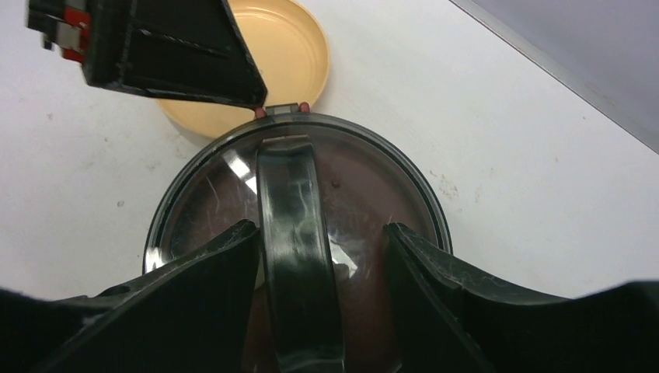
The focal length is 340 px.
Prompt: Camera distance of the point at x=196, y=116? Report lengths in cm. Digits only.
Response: 36.7

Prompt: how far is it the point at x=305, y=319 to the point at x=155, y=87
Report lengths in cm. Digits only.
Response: 10.9

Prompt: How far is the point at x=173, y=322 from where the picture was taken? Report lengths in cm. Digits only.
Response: 6.7

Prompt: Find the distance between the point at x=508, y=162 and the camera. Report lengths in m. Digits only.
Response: 0.372

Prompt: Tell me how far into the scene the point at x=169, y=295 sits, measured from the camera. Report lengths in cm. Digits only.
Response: 6.9

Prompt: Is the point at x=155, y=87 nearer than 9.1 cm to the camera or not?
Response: no

